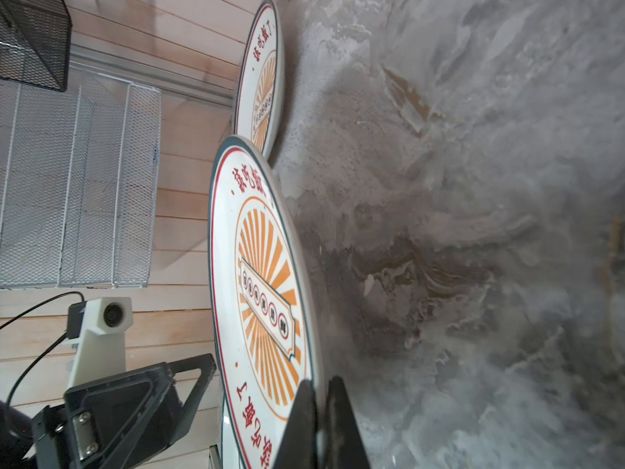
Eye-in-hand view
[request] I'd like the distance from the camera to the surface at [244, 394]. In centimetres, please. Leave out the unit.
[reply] 19
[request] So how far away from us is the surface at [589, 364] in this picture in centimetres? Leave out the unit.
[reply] 7
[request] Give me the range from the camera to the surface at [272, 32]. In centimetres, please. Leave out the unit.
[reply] 33
